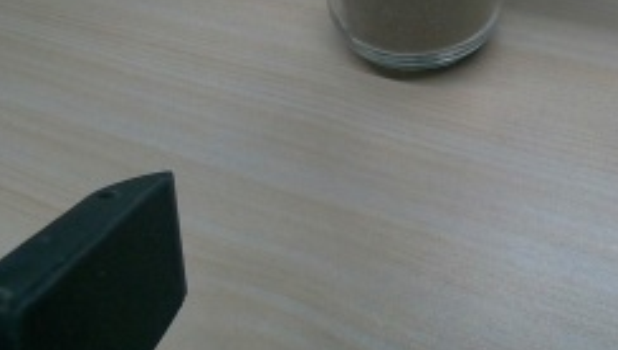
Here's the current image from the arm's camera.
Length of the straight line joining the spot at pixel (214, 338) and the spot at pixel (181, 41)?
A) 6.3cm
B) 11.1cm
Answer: B
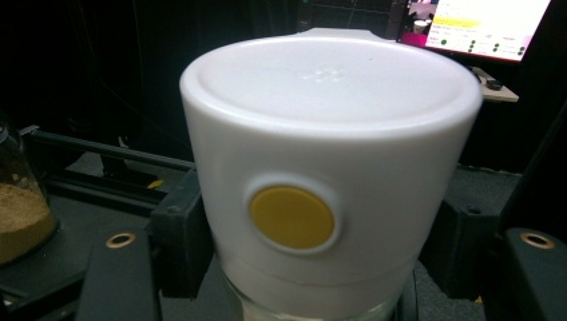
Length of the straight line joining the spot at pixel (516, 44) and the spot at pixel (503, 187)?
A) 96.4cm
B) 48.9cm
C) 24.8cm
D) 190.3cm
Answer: A
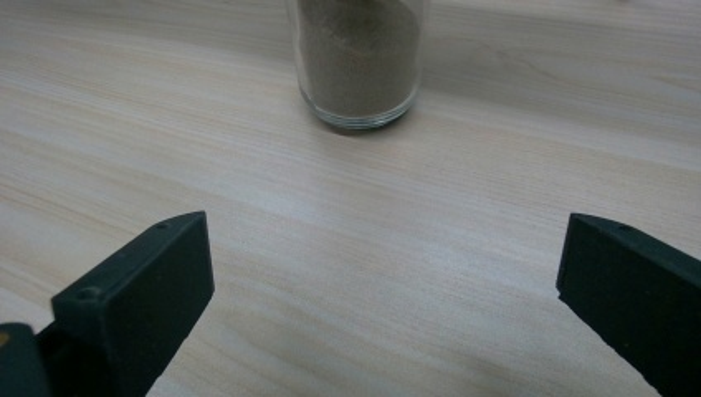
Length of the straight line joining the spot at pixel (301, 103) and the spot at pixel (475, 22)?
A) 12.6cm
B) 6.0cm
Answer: A
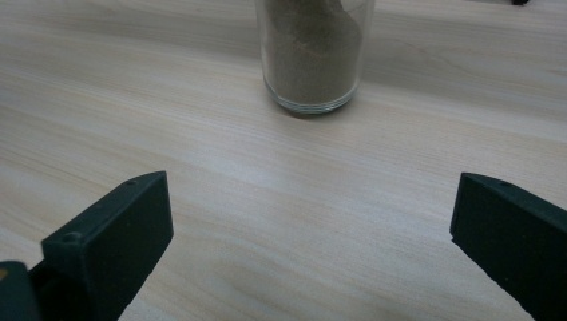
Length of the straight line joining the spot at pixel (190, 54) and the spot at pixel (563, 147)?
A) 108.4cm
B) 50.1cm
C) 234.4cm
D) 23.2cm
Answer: D
